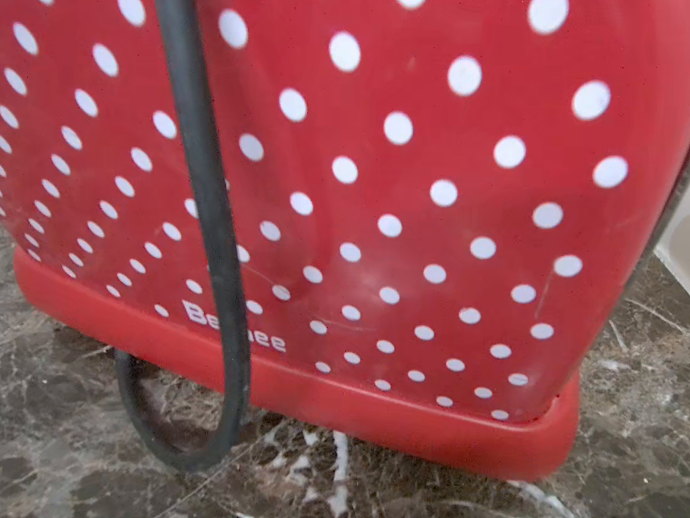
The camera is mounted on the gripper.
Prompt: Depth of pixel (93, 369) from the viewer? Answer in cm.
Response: 21.7 cm.

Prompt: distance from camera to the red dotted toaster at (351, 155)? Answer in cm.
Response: 10.1 cm.

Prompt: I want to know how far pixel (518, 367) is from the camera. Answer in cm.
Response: 12.6 cm.

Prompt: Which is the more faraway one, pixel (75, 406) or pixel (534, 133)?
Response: Pixel (75, 406).

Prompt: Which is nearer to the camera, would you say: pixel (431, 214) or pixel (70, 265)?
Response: Pixel (431, 214).

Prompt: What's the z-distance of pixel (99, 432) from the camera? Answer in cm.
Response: 19.4 cm.

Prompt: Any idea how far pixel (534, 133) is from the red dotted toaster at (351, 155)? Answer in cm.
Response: 4.0 cm.

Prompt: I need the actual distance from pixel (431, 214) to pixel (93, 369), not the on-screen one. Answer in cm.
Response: 19.1 cm.

